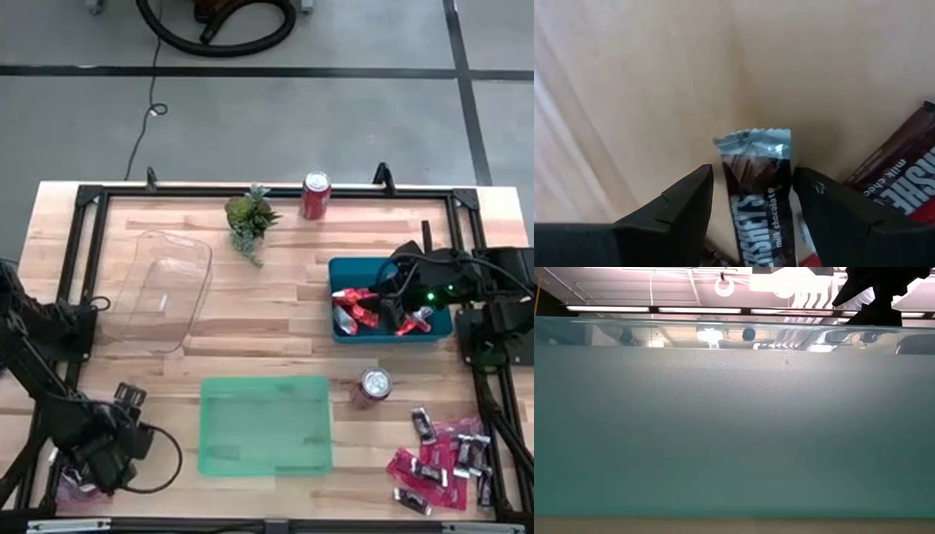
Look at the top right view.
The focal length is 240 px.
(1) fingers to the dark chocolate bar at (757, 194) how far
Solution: about 13 millimetres
